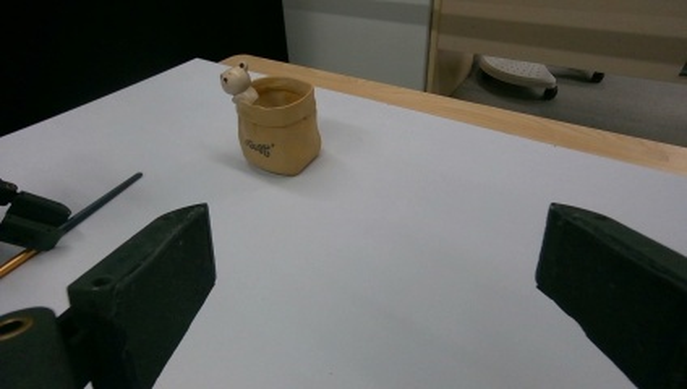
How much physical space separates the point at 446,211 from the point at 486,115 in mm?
219

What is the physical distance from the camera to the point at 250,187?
349mm

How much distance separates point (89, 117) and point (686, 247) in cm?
66.7

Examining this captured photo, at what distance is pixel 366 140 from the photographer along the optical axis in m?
0.40

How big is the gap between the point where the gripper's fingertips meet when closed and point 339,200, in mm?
215

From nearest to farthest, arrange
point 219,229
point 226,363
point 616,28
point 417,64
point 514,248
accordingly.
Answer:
1. point 226,363
2. point 514,248
3. point 219,229
4. point 616,28
5. point 417,64

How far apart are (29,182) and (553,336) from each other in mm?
505

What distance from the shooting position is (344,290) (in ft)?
0.82

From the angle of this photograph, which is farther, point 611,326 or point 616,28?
point 616,28

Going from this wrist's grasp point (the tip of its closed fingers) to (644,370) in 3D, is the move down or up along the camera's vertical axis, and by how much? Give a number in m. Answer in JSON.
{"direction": "down", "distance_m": 0.027}

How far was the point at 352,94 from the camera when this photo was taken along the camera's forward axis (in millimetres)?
535

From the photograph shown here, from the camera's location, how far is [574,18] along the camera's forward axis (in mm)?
1123

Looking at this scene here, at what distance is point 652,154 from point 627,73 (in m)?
1.01

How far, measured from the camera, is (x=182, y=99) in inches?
20.41

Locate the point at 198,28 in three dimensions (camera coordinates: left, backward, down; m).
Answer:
(0.521, -1.264, -0.599)

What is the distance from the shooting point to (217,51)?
4.473ft

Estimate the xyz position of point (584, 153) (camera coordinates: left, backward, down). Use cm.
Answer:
(-24.7, -35.8, -4.2)

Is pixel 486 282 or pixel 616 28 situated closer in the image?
pixel 486 282

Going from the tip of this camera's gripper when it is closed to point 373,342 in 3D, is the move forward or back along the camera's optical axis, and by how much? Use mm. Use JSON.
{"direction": "forward", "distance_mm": 109}

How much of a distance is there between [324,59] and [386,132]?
1.36 metres

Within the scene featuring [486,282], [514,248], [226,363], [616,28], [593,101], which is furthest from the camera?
[593,101]

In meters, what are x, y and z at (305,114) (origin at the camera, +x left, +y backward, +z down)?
(0.035, -0.328, -0.074)

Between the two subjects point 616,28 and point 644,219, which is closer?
point 644,219

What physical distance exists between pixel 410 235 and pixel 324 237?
0.231 feet

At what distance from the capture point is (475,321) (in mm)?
227

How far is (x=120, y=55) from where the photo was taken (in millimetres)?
1077

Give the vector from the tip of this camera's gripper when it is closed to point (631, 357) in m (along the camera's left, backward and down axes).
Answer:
(-0.048, 0.043, 0.026)
